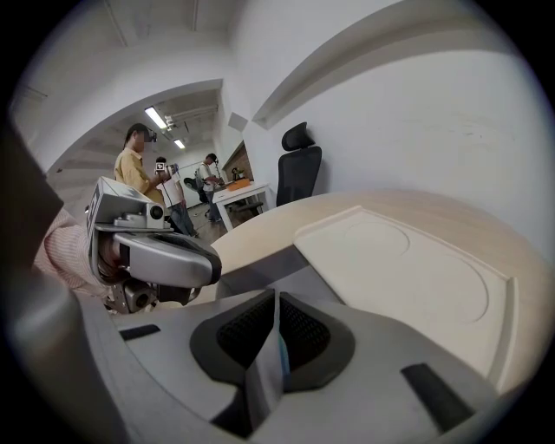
range to the spot at pixel (302, 257) ... 20 centimeters
point-to-point distance the spot at pixel (310, 230)–the spot at pixel (366, 159) ... 66 centimeters
sensor-to-spot at pixel (310, 230) distance ... 19 centimeters
the spot at pixel (218, 260) to the spot at pixel (344, 160) dist ... 85 centimeters
the spot at pixel (362, 192) to the spot at pixel (303, 194) dist ... 44 centimeters
